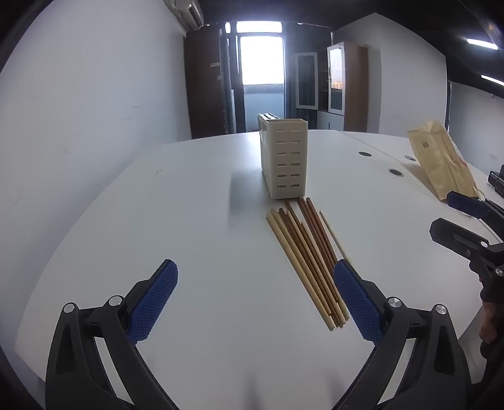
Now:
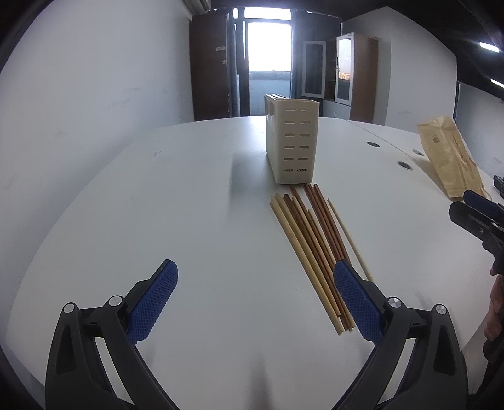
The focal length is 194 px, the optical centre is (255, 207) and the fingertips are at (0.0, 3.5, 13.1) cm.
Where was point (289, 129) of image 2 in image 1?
[280, 148]
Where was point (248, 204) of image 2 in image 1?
[245, 218]
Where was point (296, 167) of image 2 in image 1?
[289, 183]
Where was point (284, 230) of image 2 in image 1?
[279, 241]
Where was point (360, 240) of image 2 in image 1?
[349, 247]
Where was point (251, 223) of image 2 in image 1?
[249, 236]
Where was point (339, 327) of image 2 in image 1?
[330, 325]
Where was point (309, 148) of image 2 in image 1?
[300, 165]
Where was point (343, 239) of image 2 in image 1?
[334, 247]
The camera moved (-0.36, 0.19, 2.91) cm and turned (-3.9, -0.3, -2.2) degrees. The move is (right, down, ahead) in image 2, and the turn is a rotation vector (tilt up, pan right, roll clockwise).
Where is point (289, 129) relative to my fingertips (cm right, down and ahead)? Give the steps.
Same point in image 1: (280, 148)
Lens distortion: small
With the camera's turn undone = (280, 148) rotated by (3.9, 0.3, 2.2) degrees = (284, 134)
Disparity in x = 284 - 289 = -5 px, too small to triangulate
Depth by eye ~ 30.7 cm
Right of the camera ~ 5.7 cm
Down from the camera ~ -13.2 cm
Offset = (right, down, depth) - fingertips = (5.7, -13.2, 30.7) - (0.0, 3.5, 13.1) = (5.7, -16.7, 17.6) cm
Is that point where the fingertips would close? no
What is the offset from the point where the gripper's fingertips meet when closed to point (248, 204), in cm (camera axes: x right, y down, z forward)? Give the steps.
Same point in image 1: (245, 218)
Lens distortion: small
With the camera's turn undone = (245, 218) rotated by (3.9, 0.3, 2.2) degrees = (246, 204)
Disparity in x = 246 - 248 = -2 px, too small to triangulate
Depth by eye ~ 32.3 cm
Right of the camera = (x - centre x) * depth / focal length = (248 - 255) * 32.3 / 194 = -1.2 cm
Down from the camera = (y - centre y) * depth / focal length = (204 - 207) * 32.3 / 194 = -0.5 cm
Offset = (right, down, depth) - fingertips = (-1.2, -0.5, 32.3) - (0.0, 3.5, 13.1) = (-1.2, -4.0, 19.2) cm
Is that point where the fingertips would close? no
